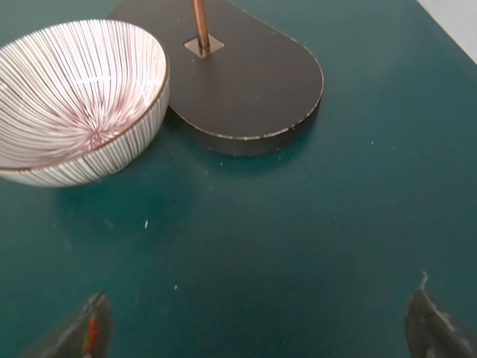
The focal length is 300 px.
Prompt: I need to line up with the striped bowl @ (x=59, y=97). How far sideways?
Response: left by 0.138m

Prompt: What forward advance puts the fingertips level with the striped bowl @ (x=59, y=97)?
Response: 0.137m

